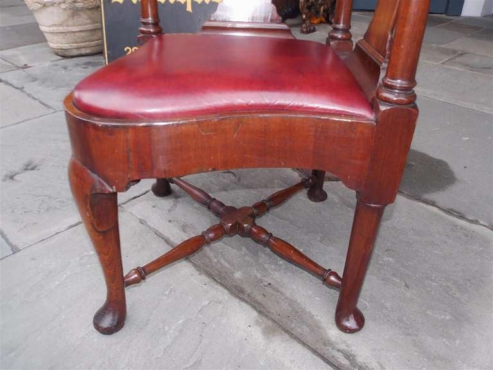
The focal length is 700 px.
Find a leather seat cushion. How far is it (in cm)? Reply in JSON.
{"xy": [222, 80], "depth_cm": 110.0}
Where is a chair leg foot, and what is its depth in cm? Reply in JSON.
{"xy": [102, 241], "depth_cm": 120.2}
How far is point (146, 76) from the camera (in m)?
1.10
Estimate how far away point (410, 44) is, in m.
1.05
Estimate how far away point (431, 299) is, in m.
1.43
